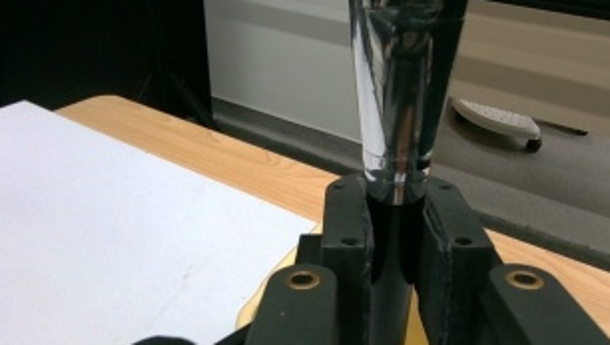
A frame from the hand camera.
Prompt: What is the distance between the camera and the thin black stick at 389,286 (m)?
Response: 0.08 meters

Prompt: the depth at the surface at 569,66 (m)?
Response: 1.09 meters

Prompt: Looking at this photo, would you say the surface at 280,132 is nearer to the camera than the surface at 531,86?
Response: Nope

